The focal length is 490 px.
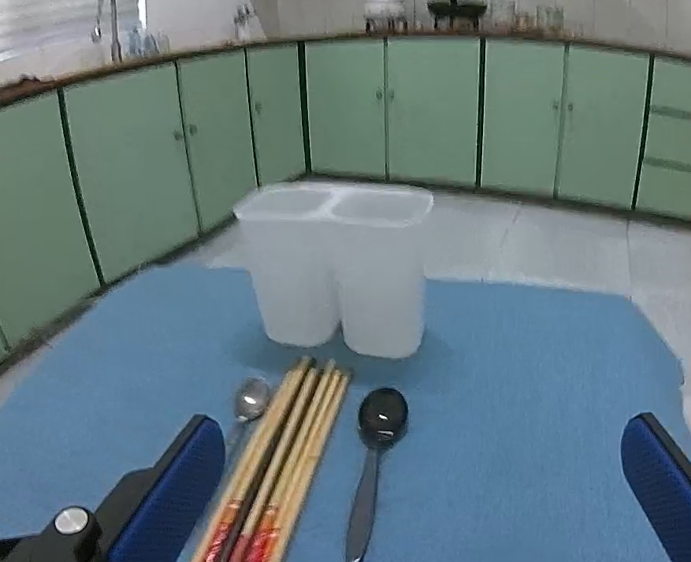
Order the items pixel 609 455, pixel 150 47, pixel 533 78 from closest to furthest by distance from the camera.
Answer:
pixel 609 455 < pixel 533 78 < pixel 150 47

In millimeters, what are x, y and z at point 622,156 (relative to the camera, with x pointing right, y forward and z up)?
(1155, 1759, 540)

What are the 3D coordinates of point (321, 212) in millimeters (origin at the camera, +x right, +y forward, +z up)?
(-18, 348, 49)

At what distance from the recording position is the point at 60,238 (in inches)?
53.67

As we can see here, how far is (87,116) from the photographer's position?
1349 millimetres

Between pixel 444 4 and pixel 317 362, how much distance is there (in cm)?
217.6

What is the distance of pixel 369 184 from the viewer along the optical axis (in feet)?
8.031

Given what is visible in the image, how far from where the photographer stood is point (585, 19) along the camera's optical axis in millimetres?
1965

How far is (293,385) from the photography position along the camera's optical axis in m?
0.358

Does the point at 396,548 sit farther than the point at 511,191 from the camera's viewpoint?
No

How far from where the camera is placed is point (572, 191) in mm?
1946

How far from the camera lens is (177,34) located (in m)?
2.157

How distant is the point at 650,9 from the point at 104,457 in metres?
2.650

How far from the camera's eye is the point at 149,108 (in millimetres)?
1547

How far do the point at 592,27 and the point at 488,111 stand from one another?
79.6 centimetres

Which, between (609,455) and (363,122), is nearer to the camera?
(609,455)

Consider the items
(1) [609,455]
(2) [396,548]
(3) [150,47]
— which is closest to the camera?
(2) [396,548]

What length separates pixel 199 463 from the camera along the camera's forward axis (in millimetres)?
97

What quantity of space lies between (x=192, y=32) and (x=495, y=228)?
1846mm

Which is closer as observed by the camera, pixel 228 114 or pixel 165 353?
pixel 165 353

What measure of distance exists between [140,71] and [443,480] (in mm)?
1656

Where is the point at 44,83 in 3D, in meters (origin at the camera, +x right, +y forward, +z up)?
(-0.944, 1.180, 0.587)

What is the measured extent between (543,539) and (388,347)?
199mm
